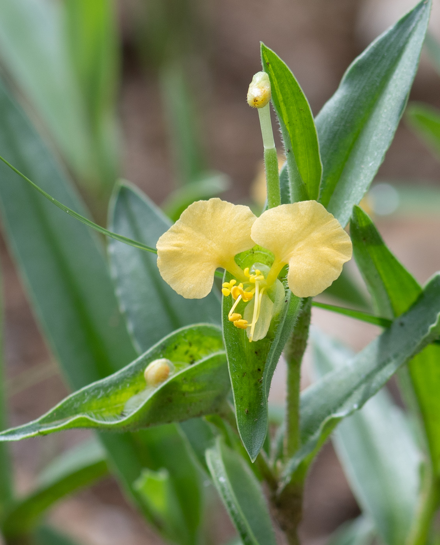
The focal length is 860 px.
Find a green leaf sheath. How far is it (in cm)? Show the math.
Position in the image: (254, 362)
Edge pixels: (251, 459), (262, 253)
Apparent size = sqrt((262 - 251)^2 + (459 - 253)^2) = 206 px
Real size ≈ 2.5 cm
Depth = focal length * real size / apparent size = 860 * 2.5 / 206 = 10.4 cm
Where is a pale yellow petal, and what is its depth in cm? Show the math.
Position in the image: (203, 245)
Edge pixels: (167, 282), (241, 205)
Apparent size = sqrt((241 - 167)^2 + (282 - 205)^2) = 107 px
Real size ≈ 1.3 cm
Depth = focal length * real size / apparent size = 860 * 1.3 / 107 = 10.4 cm
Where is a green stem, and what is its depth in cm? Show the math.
Position in the image: (295, 377)
Edge pixels: (287, 459), (304, 298)
Apparent size = sqrt((304 - 287)^2 + (459 - 298)^2) = 162 px
Real size ≈ 2.2 cm
Depth = focal length * real size / apparent size = 860 * 2.2 / 162 = 11.7 cm
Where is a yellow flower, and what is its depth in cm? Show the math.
Position in the image: (240, 234)
Edge pixels: (158, 257), (350, 252)
Apparent size = sqrt((350 - 158)^2 + (257 - 252)^2) = 192 px
Real size ≈ 2.3 cm
Depth = focal length * real size / apparent size = 860 * 2.3 / 192 = 10.3 cm
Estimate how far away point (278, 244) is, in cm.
10.2
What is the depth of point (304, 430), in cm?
12.1
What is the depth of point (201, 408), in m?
0.112
